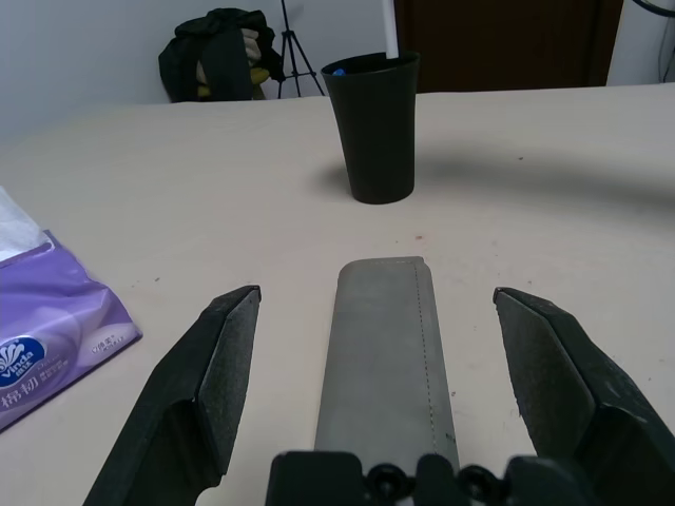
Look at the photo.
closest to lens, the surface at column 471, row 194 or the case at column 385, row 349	the case at column 385, row 349
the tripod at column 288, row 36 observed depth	193 centimeters
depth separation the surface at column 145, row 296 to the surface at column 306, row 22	159 centimeters
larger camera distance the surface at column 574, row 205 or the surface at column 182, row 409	the surface at column 574, row 205
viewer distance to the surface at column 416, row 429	16 centimeters
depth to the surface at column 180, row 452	8 centimeters
